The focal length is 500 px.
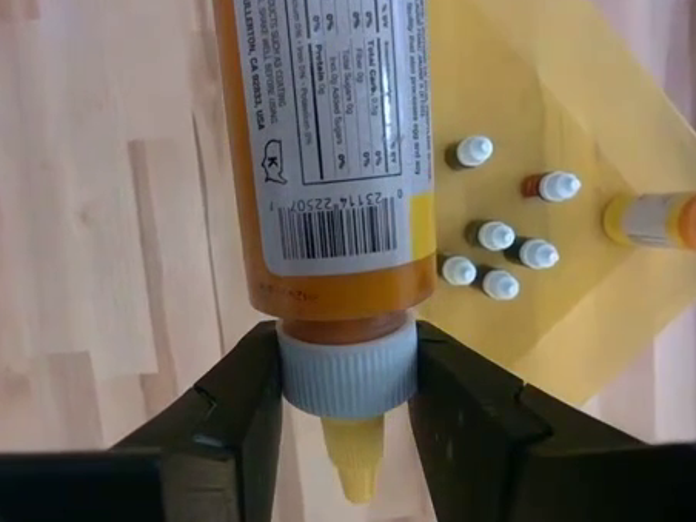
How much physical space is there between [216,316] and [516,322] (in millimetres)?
209

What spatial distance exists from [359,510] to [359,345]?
0.318 meters

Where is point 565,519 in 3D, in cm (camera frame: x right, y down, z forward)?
(2.3, 2.8, 5.5)

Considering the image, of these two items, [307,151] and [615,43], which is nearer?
[307,151]

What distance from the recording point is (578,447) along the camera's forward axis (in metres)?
0.061

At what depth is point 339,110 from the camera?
72 millimetres

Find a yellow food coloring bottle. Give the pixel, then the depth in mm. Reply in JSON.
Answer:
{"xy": [331, 143], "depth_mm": 73}

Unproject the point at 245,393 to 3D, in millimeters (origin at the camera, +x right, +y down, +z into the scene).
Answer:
(-15, 19, 71)

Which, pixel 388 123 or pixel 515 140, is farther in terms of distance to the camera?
pixel 515 140

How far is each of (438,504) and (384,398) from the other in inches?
0.80

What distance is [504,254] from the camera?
351 mm

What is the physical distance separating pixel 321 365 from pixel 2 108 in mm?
325

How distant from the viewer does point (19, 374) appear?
31.7 centimetres

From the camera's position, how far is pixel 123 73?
0.309 m

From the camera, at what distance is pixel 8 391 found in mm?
317

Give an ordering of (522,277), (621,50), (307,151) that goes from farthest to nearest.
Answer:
(522,277) → (621,50) → (307,151)

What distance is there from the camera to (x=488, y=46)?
34.0 centimetres

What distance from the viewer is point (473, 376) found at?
0.263 ft
